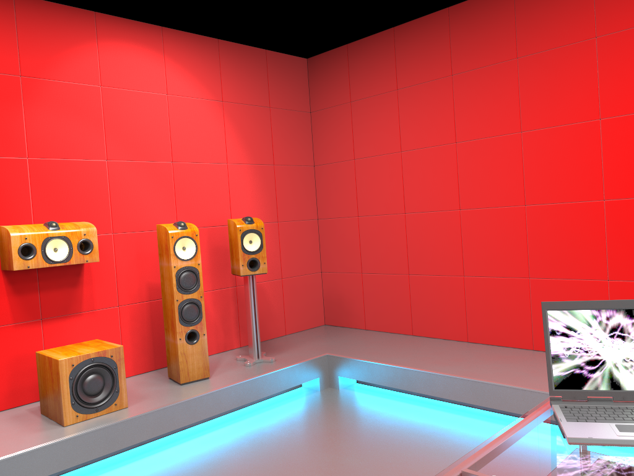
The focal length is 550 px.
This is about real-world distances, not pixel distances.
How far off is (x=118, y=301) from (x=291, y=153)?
2.02m

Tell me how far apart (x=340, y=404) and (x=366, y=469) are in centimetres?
98

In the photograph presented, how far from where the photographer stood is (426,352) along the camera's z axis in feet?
12.9

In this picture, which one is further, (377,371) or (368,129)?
(368,129)

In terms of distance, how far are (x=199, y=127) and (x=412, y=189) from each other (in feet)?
5.71

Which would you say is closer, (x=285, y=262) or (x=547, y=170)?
(x=547, y=170)

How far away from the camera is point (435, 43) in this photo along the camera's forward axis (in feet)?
13.6

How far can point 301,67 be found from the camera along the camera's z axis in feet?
16.6

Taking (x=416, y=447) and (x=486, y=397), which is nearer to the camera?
(x=416, y=447)

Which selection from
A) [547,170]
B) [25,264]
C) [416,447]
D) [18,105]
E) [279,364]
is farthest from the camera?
[279,364]

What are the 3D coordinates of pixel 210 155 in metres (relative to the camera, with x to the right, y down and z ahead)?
(-0.84, -0.65, 4.33)

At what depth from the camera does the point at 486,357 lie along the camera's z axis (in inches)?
145

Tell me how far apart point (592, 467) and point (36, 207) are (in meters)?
3.30

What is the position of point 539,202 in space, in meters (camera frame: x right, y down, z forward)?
(1.49, -0.23, 3.69)

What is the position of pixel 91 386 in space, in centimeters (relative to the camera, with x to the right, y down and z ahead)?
(-123, 81, 301)

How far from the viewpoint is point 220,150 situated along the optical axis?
4394mm

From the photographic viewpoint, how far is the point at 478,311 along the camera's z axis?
406cm

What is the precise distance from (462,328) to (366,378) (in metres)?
0.88

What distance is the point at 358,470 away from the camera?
107 inches

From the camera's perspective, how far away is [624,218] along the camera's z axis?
3.33m

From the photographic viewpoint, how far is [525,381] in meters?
3.14

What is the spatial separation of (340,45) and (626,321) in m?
3.88

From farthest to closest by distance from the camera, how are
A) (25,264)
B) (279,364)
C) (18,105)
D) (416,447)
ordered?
1. (279,364)
2. (18,105)
3. (25,264)
4. (416,447)
